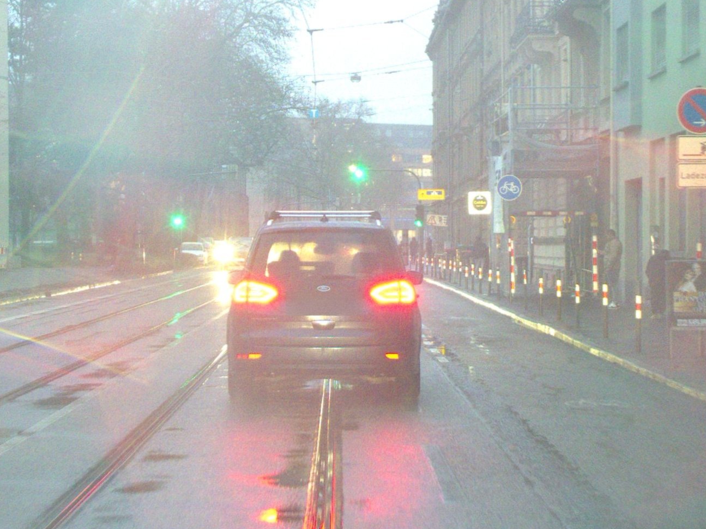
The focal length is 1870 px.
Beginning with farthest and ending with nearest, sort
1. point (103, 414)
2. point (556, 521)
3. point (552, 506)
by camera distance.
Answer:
1. point (103, 414)
2. point (552, 506)
3. point (556, 521)

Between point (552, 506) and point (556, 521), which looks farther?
point (552, 506)

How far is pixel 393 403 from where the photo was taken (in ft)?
54.9

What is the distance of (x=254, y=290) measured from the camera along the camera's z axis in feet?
54.9

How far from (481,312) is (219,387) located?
2.42 meters

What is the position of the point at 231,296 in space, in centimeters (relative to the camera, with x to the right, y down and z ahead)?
(-109, 29, 1674)

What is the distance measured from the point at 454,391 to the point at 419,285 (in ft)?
3.25

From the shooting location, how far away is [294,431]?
55.0ft

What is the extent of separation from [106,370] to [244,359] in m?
1.23

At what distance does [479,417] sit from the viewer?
1656 cm

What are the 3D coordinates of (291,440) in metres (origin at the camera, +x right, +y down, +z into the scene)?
(-0.55, 1.55, 16.58)

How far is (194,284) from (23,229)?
63224mm

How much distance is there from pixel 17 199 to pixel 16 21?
743 cm

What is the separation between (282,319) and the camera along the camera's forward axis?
54.7 feet

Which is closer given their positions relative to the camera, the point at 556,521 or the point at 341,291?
the point at 556,521

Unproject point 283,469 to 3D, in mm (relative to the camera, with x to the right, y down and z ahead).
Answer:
(-617, 1810, 16589)

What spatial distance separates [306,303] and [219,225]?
3.41ft

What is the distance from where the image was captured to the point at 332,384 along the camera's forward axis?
16.7 meters

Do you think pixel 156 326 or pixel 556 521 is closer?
pixel 556 521

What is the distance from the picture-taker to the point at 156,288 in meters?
16.7

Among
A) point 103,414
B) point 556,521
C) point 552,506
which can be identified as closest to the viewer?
point 556,521

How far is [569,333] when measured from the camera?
24.3 m

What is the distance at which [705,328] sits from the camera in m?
23.8
